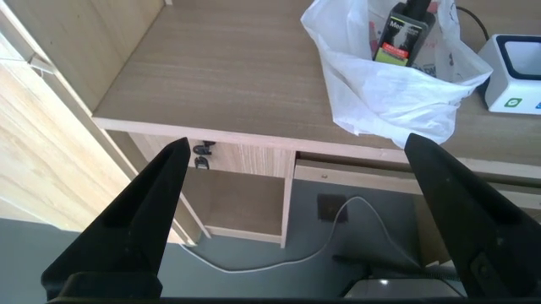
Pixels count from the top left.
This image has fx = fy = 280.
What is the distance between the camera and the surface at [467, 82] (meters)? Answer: 0.302
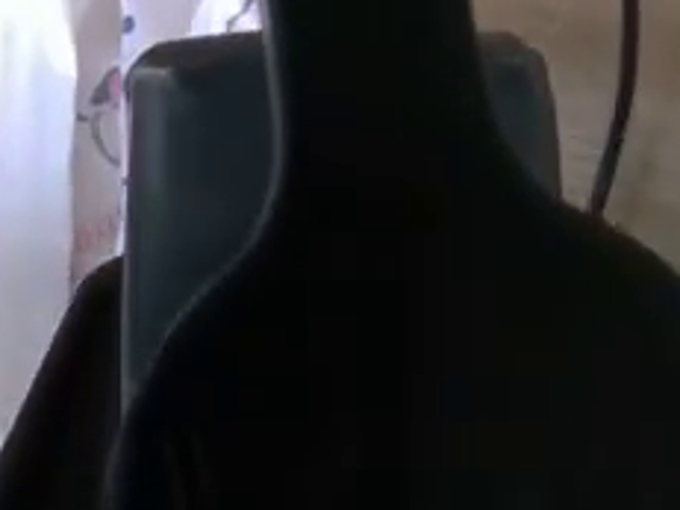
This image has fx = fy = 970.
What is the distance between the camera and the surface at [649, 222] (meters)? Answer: 0.295
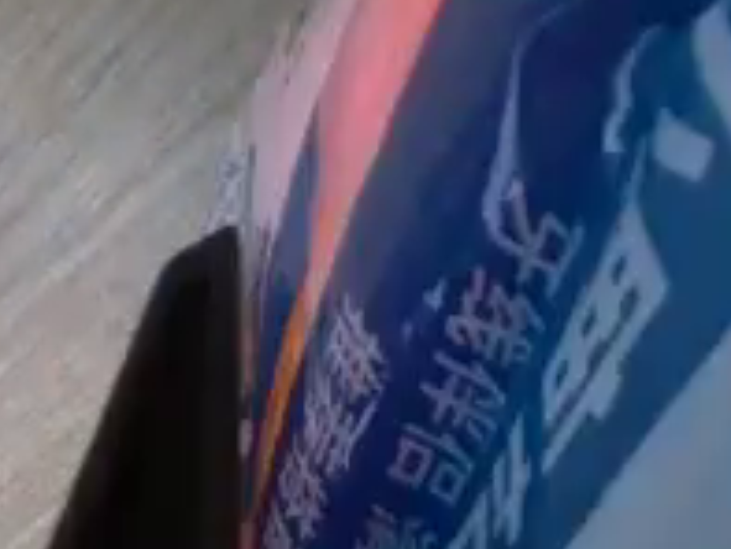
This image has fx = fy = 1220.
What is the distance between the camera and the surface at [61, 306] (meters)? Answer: 0.224
